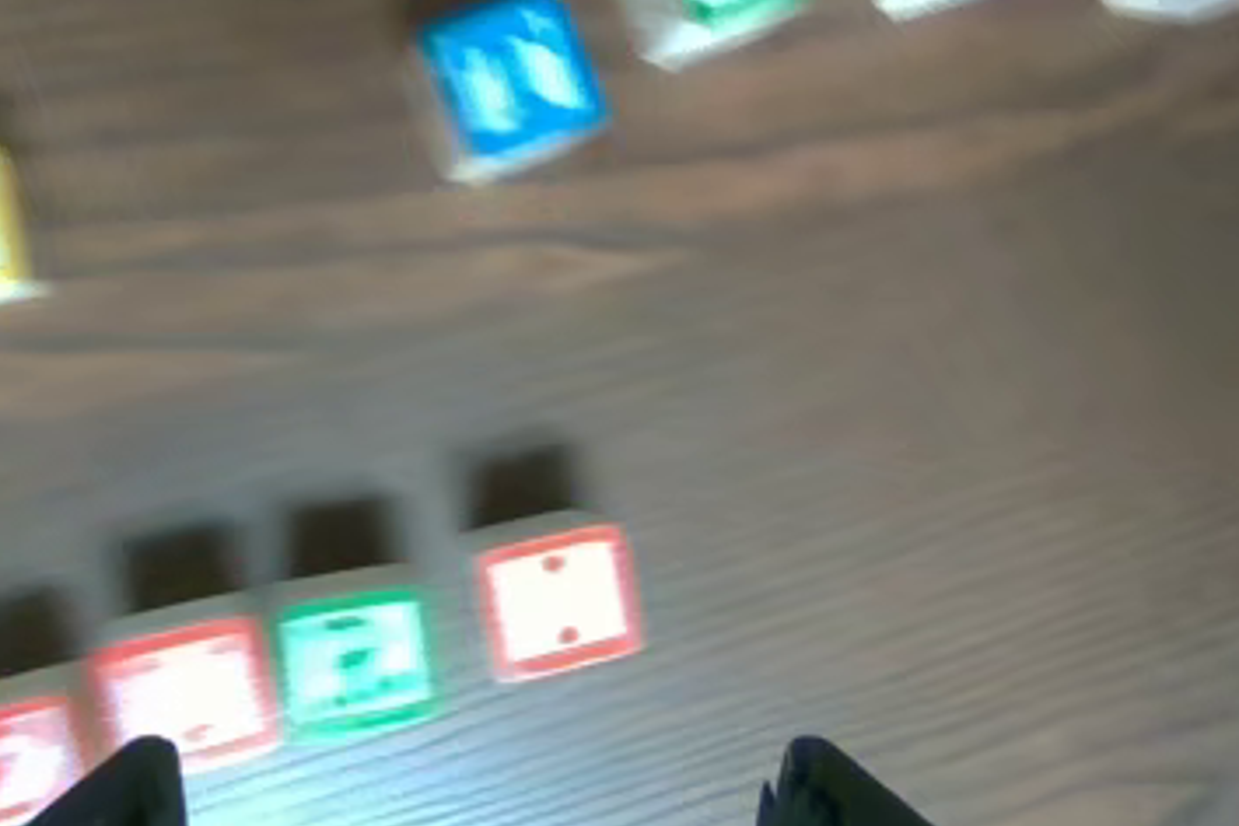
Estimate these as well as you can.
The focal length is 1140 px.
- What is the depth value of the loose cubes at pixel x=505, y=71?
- Somewhere near 24.6 cm.
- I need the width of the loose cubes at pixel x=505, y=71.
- Somewhere near 3.6 cm.
